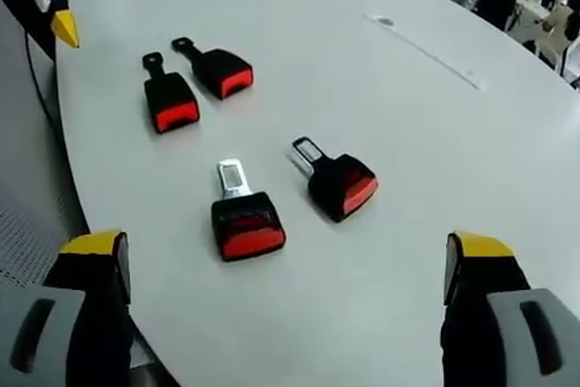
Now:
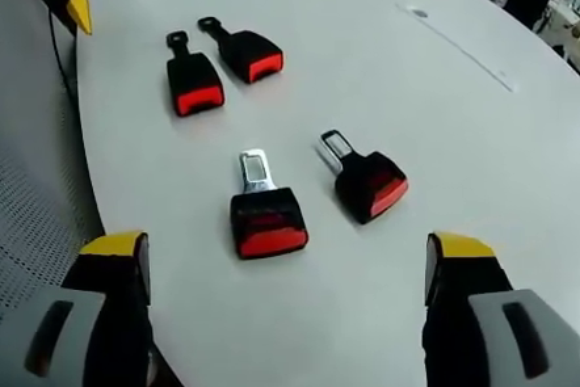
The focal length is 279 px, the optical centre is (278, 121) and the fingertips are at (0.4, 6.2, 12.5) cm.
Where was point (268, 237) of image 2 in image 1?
[248, 238]
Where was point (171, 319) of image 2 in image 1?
[162, 322]
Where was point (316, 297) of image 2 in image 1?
[298, 293]
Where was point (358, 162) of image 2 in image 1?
[329, 164]
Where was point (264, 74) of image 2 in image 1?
[235, 89]
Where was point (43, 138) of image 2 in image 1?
[29, 158]
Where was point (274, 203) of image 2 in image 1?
[252, 207]
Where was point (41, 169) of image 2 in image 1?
[27, 189]
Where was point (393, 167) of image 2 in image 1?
[361, 167]
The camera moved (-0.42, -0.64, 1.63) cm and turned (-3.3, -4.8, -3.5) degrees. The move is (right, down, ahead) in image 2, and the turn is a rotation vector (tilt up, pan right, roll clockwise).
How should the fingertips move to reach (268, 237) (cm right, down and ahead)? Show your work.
Same point in image 1: (248, 238)
Lens distortion: small
Corrected for the turn = (248, 238) rotated by (3.3, 4.8, 3.5) degrees = (265, 218)
Disparity in y = 218 - 237 = -19 px
Pixels from centre = 218 - 121 = 97 px
Depth = (focal length · move down - pixels from centre · move ahead) / disparity = (279 · (-0.64) - 97 · 1.63) / (-19) = (-178.56 - 158.11) / (-19) = -336.67 / (-19) = 17.7 cm
Right of the camera ≈ -0.7 cm
Down from the camera ≈ 7.9 cm
Offset = (right, down, depth) - fingertips = (-0.7, 7.9, 17.7) - (0.4, 6.2, 12.5) = (-1.1, 1.7, 5.2) cm
Between the fingers? no
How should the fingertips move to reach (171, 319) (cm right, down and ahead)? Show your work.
Same point in image 1: (162, 322)
Lens distortion: noticeable, but triangulation still works here
Corrected for the turn = (162, 322) rotated by (3.3, 4.8, 3.5) degrees = (182, 287)
Disparity in y = 287 - 319 = -32 px
Pixels from centre = 287 - 121 = 166 px
Depth = (focal length · move down - pixels from centre · move ahead) / disparity = (279 · (-0.64) - 166 · 1.63) / (-32) = (-178.56 - 270.58) / (-32) = -449.14 / (-32) = 14.0 cm
Right of the camera ≈ -7.1 cm
Down from the camera ≈ 13.2 cm
Offset = (right, down, depth) - fingertips = (-7.1, 13.2, 14.0) - (0.4, 6.2, 12.5) = (-7.5, 7.0, 1.5) cm
Between the fingers? no
